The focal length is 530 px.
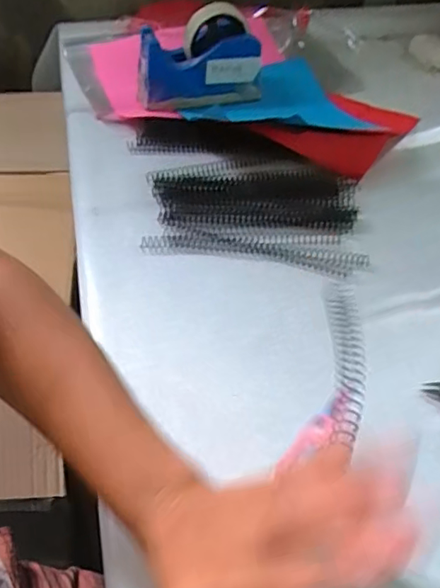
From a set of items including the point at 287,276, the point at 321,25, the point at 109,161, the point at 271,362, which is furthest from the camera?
the point at 321,25

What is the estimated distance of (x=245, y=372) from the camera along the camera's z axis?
1.520 ft

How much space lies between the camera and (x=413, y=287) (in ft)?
1.812

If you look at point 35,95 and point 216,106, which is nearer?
point 216,106

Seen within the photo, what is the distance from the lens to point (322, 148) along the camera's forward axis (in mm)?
643

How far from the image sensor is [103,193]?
24.50 inches

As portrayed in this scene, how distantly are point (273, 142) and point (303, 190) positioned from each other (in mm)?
72

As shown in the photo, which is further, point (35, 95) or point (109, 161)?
point (35, 95)

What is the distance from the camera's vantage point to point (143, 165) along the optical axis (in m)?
0.664

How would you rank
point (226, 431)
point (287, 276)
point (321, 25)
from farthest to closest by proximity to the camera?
point (321, 25) → point (287, 276) → point (226, 431)

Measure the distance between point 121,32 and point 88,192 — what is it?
416 mm

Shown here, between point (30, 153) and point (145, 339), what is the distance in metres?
0.491

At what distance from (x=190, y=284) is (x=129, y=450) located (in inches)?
10.37

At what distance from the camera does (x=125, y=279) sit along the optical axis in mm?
530

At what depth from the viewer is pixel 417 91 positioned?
2.732ft

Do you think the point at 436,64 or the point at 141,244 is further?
the point at 436,64

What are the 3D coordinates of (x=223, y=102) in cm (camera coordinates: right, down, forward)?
(0.2, -26.6, 76.4)

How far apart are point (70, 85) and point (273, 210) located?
1.257ft

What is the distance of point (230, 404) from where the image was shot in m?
0.443

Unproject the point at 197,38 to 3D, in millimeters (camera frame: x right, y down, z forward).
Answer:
(-33, -339, 732)

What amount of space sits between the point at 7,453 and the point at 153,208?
0.334 meters

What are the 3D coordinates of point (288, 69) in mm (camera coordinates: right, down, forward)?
(96, -320, 794)
